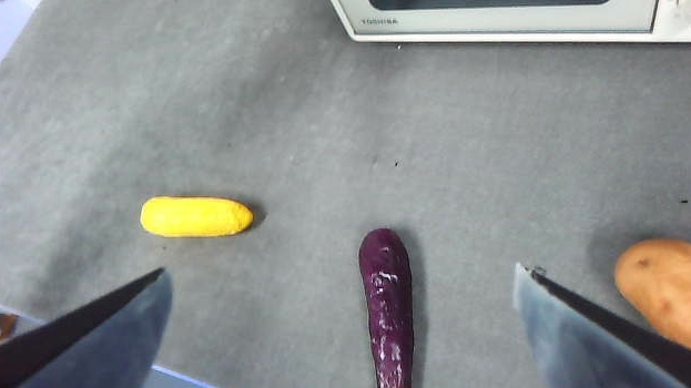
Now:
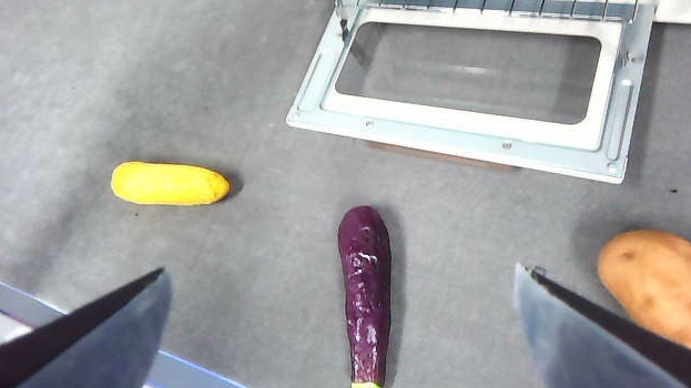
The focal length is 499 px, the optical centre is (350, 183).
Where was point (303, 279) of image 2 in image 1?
[326, 303]
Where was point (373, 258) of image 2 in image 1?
[393, 277]
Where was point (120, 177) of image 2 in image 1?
[148, 212]
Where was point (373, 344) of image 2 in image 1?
[397, 361]
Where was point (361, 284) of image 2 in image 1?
[383, 302]
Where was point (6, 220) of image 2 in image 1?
[38, 259]
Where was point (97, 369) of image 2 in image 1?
on the gripper
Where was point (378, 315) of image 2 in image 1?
[401, 333]
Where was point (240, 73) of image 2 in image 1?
[260, 111]
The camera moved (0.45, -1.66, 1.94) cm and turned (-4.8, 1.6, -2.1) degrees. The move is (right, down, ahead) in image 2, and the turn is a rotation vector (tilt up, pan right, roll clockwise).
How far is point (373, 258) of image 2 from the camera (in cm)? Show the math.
Match in image 1: (393, 277)
Lens distortion: small
With the camera's turn undone = (393, 277) rotated by (4.8, -1.6, 2.1) degrees = (376, 235)
Disparity in y = 235 − 258 = -23 px
Pixels from centre = 235 − 183 = 52 px
Depth = (focal length × move down − pixels from centre × move ahead) ÷ disparity = (499 × (-1.66) − 52 × 1.94) ÷ (-23) = (-828.34 − 100.88) ÷ (-23) = -929.22 ÷ (-23) = 40.4 cm
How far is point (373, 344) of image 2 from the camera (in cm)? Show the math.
Match in image 1: (397, 361)
Lens distortion: small
With the camera's turn undone = (397, 361) rotated by (4.8, -1.6, 2.1) degrees = (376, 316)
Disparity in y = 316 − 344 = -28 px
Pixels from centre = 316 − 183 = 133 px
Depth = (focal length × move down − pixels from centre × move ahead) ÷ disparity = (499 × (-1.66) − 133 × 1.94) ÷ (-28) = (-828.34 − 258.02) ÷ (-28) = -1086.36 ÷ (-28) = 38.8 cm
